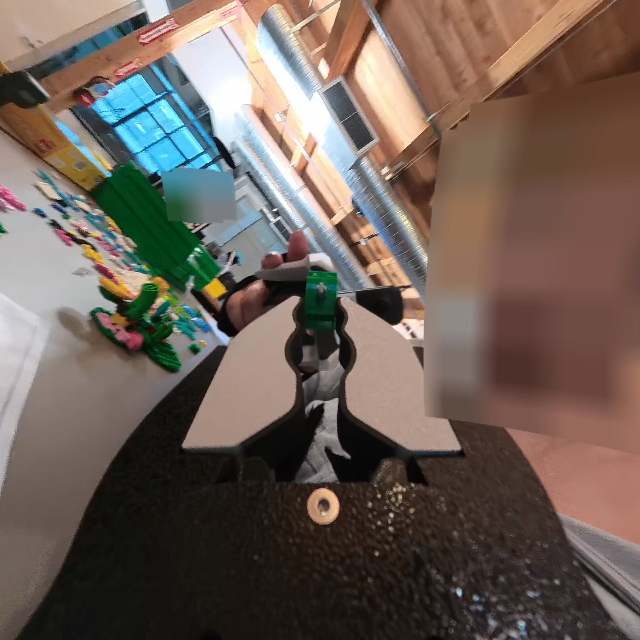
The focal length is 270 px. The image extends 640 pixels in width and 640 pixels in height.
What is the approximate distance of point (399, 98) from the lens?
285.0cm

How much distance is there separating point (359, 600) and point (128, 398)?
22.2cm

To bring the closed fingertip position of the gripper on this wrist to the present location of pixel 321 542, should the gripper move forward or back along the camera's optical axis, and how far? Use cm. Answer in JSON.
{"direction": "back", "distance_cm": 9.9}

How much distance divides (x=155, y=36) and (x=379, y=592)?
4355 millimetres

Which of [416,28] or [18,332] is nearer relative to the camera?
[18,332]

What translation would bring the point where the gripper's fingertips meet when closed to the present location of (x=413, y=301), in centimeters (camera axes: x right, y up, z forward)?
(170.9, 33.6, 478.4)

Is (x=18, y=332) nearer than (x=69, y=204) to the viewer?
Yes

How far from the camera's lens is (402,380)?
82mm

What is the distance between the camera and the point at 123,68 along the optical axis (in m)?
2.76

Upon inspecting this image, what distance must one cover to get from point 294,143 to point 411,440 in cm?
586.1

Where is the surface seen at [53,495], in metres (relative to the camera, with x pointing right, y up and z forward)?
(-0.110, -0.073, 0.111)

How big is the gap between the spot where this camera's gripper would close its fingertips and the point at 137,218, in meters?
0.72

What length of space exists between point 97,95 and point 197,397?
415.0 centimetres

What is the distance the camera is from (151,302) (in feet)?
0.85

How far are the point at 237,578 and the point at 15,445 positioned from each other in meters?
0.14

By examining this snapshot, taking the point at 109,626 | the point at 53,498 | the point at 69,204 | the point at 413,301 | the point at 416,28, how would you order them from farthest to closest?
the point at 413,301 > the point at 416,28 > the point at 69,204 > the point at 53,498 > the point at 109,626

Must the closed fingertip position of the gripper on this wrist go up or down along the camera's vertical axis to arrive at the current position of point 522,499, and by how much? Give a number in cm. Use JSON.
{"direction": "down", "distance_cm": 4.6}

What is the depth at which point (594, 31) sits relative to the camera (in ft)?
5.47

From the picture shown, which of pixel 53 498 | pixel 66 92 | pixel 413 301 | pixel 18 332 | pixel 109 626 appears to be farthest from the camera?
pixel 413 301

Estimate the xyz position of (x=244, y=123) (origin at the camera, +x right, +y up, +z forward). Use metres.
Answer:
(-1.307, 3.411, 4.669)

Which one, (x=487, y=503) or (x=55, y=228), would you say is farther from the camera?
(x=55, y=228)

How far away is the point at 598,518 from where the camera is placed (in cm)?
18.9

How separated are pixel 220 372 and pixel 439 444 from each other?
6.4 cm

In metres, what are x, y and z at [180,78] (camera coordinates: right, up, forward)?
(-2.342, 4.058, 4.518)

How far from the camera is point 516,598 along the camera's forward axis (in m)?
0.04

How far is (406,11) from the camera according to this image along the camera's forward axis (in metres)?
2.28

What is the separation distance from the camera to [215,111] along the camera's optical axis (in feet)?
14.36
